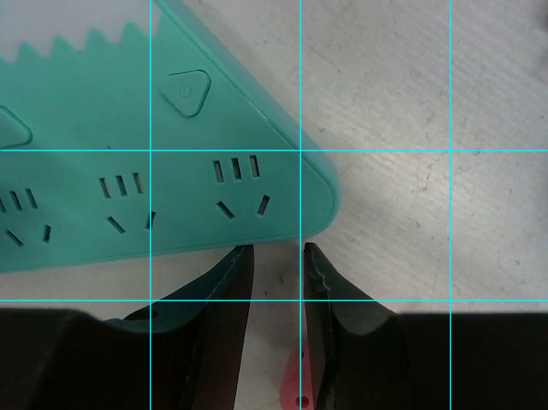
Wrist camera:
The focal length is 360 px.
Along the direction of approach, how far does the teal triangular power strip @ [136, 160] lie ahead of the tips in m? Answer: 0.010 m ahead.
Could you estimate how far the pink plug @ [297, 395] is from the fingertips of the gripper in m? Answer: Approximately 0.062 m.
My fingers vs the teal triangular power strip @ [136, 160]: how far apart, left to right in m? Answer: About 0.048 m to the left.
